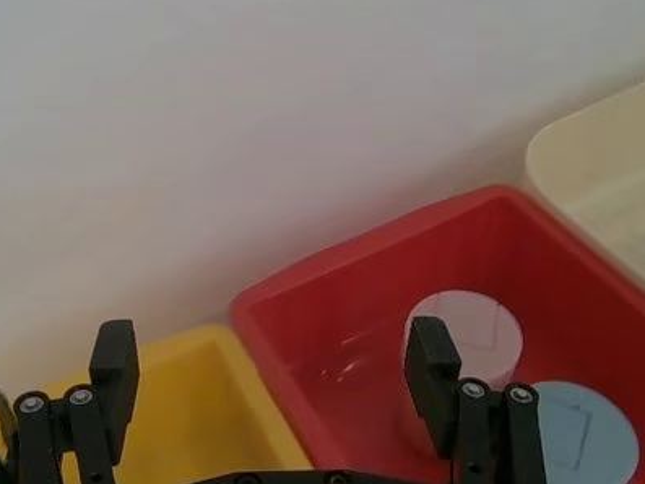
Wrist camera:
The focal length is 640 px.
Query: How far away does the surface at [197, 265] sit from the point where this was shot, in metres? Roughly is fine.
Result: 0.33
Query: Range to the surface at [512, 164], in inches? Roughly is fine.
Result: 18
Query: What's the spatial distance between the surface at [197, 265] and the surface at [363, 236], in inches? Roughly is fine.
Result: 4
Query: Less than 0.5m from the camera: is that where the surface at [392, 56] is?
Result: yes
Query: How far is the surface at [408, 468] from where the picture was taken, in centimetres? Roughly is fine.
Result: 33
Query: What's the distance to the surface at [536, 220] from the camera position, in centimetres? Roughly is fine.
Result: 37
